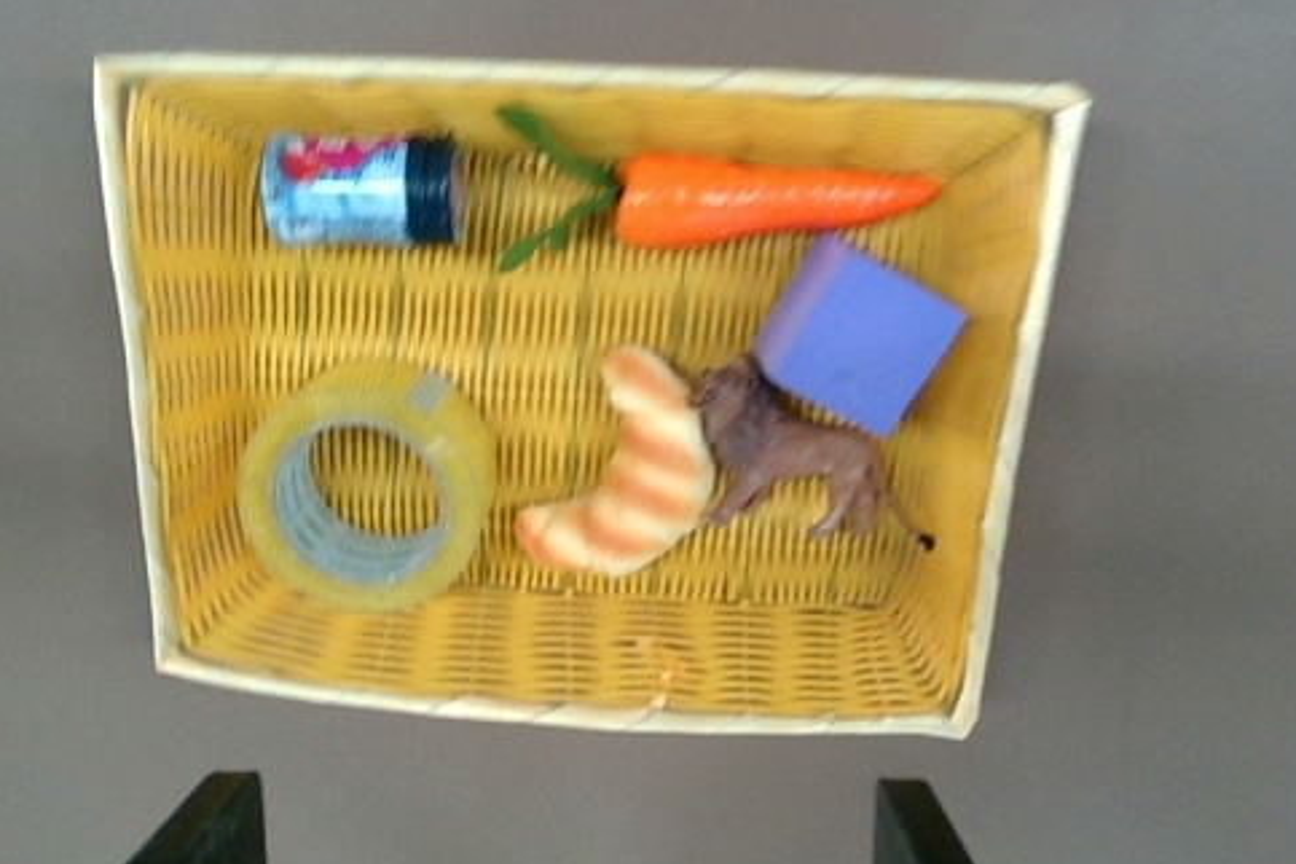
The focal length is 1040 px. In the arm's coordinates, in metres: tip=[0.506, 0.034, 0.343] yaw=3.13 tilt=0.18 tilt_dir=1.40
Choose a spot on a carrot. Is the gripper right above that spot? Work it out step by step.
Carrot: at (674, 199)
Going straight down, the gripper lands at: (635, 349)
Offset right in the picture ≈ 0.018 m
Offset up in the picture ≈ 0.069 m
Picture right, in the arm's axes = (cos(yaw), sin(yaw)) = (cos(3.13), sin(3.13)) = (-1.000, 0.012)
Picture up, in the arm's axes = (-sin(yaw), cos(yaw)) = (-0.012, -1.000)
Move = offset right × picture right + offset up × picture up = 0.018 × (-1.000, 0.012) + 0.069 × (-0.012, -1.000) = (-0.019, -0.069) m
Goal = tip + move = (0.506, 0.034) + (-0.019, -0.069) = (0.487, -0.035) m
Length of the move = √((-0.019)² + (-0.069)²) = 0.072 m
Lined up (within 0.02 m)? 0.072 ≥ 0.02, so no
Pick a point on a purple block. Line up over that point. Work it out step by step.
Purple block: at (851, 339)
Going straight down, the gripper lands at: (635, 349)
Offset right in the picture ≈ 0.091 m
Offset up in the picture ≈ 0.014 m
Picture right, in the arm's axes = (cos(yaw), sin(yaw)) = (cos(3.13), sin(3.13)) = (-1.000, 0.012)
Picture up, in the arm's axes = (-sin(yaw), cos(yaw)) = (-0.012, -1.000)
Move = offset right × picture right + offset up × picture up = 0.091 × (-1.000, 0.012) + 0.014 × (-0.012, -1.000) = (-0.091, -0.013) m
Goal = tip + move = (0.506, 0.034) + (-0.091, -0.013) = (0.415, 0.021) m
Length of the move = √((-0.091)² + (-0.013)²) = 0.092 m
Already lined up (within 0.02 m)? 0.092 ≥ 0.02, so no
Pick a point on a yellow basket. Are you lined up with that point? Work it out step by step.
Yellow basket: at (763, 629)
Going straight down, the gripper lands at: (635, 349)
Offset right in the picture ≈ 0.061 m
Offset up in the picture ≈ -0.140 m
Picture right, in the arm's axes = (cos(yaw), sin(yaw)) = (cos(3.13), sin(3.13)) = (-1.000, 0.012)
Picture up, in the arm's axes = (-sin(yaw), cos(yaw)) = (-0.012, -1.000)
Move = offset right × picture right + offset up × picture up = 0.061 × (-1.000, 0.012) + (-0.140) × (-0.012, -1.000) = (-0.059, 0.141) m
Goal = tip + move = (0.506, 0.034) + (-0.059, 0.141) = (0.447, 0.175) m
Length of the move = √((-0.059)² + 0.141²) = 0.153 m
Lined up (within 0.02 m)? 0.153 ≥ 0.02, so no
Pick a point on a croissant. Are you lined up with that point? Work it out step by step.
Croissant: at (650, 500)
Going straight down, the gripper lands at: (635, 349)
Offset right in the picture ≈ 0.006 m
Offset up in the picture ≈ -0.067 m
Picture right, in the arm's axes = (cos(yaw), sin(yaw)) = (cos(3.13), sin(3.13)) = (-1.000, 0.012)
Picture up, in the arm's axes = (-sin(yaw), cos(yaw)) = (-0.012, -1.000)
Move = offset right × picture right + offset up × picture up = 0.006 × (-1.000, 0.012) + (-0.067) × (-0.012, -1.000) = (-0.005, 0.067) m
Goal = tip + move = (0.506, 0.034) + (-0.005, 0.067) = (0.501, 0.101) m
Length of the move = √((-0.005)² + 0.067²) = 0.067 m
Lined up (within 0.02 m)? 0.067 ≥ 0.02, so no
